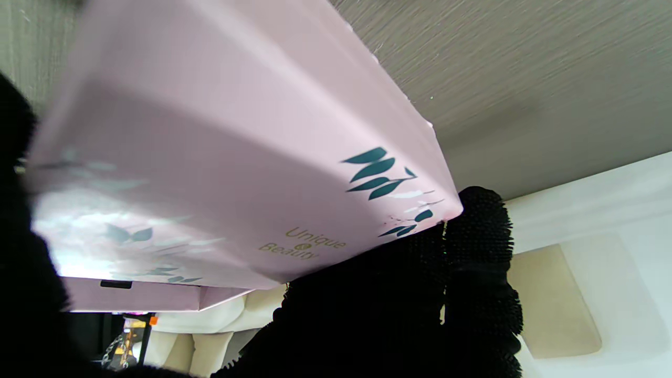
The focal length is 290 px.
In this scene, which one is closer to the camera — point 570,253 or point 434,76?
point 434,76

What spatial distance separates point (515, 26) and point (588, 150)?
20.5 cm

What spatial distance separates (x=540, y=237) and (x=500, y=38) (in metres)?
0.29

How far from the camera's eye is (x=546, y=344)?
0.31 metres

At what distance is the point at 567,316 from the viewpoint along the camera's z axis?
0.31 metres

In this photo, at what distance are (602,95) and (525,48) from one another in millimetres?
94

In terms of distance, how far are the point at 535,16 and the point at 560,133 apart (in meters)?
0.14

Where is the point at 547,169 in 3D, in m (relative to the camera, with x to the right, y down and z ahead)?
(0.244, -0.034, 0.317)

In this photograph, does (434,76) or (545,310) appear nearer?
(434,76)

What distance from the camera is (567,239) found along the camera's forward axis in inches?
13.12

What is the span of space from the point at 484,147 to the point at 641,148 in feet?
0.54

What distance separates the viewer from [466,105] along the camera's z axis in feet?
0.71

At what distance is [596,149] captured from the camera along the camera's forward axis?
0.28 m

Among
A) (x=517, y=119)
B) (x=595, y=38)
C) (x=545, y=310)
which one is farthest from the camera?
(x=545, y=310)

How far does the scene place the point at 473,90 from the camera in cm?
20.0

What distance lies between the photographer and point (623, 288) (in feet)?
0.93

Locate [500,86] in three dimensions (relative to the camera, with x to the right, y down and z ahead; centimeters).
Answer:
(11.9, -7.9, 19.8)

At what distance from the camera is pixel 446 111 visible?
8.65 inches

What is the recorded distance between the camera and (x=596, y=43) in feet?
0.55

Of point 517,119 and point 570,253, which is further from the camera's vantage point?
point 570,253

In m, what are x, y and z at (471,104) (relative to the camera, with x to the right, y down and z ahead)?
(0.106, -0.072, 0.213)

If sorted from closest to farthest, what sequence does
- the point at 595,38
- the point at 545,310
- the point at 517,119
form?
the point at 595,38, the point at 517,119, the point at 545,310

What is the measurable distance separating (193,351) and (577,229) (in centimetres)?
74.3
